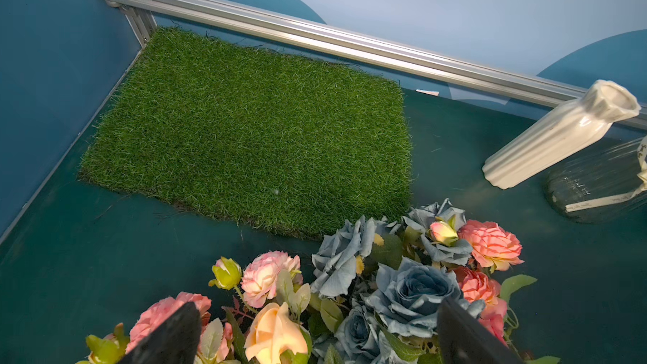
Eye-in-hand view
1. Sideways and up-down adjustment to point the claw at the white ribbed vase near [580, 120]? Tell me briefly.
Translate 315 mm right and 7 mm up.
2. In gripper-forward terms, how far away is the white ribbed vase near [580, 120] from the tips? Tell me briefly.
218 mm ahead.
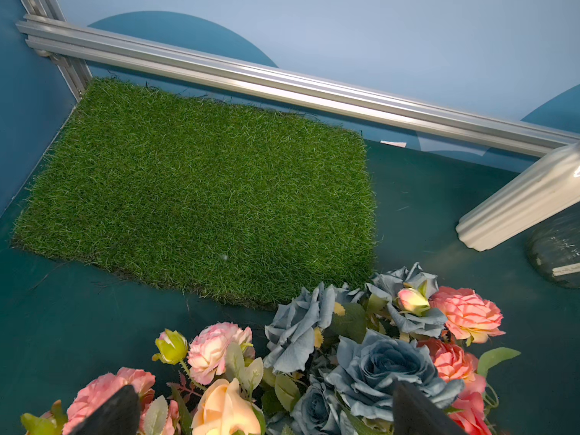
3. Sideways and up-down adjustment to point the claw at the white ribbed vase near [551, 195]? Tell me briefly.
Translate 318 mm right and 3 mm up.
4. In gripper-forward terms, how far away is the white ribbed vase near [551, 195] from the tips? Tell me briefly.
214 mm ahead.
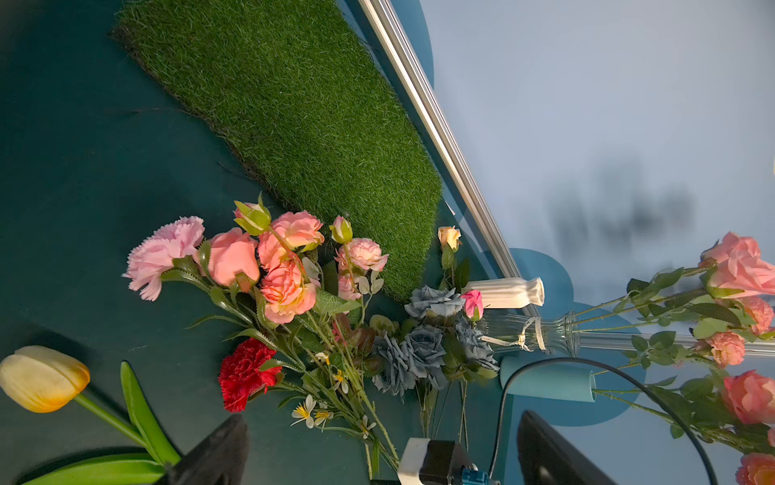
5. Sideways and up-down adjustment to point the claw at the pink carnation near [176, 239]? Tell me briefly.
Translate 167 mm left and 4 mm up.
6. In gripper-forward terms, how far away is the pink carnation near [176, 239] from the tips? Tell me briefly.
141 mm ahead.
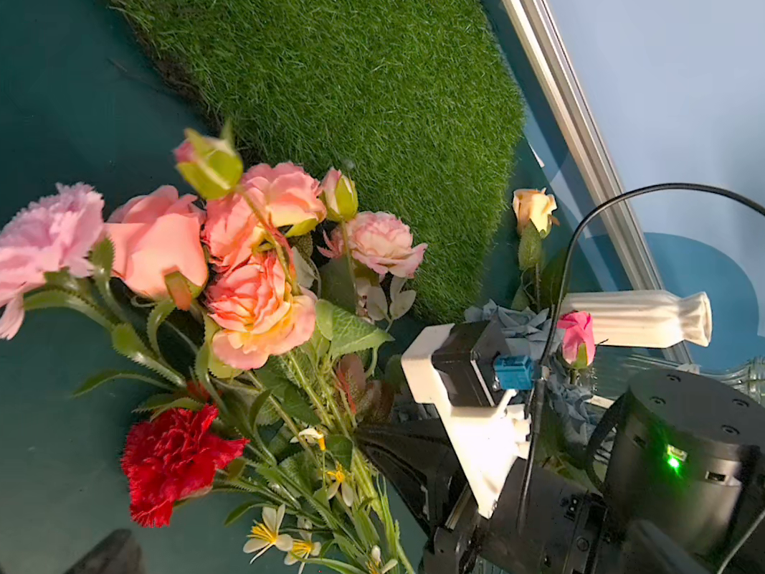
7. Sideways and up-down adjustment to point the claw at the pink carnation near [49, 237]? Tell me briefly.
Translate 134 mm left and 8 mm up.
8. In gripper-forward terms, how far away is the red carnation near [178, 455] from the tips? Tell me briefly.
110 mm ahead.
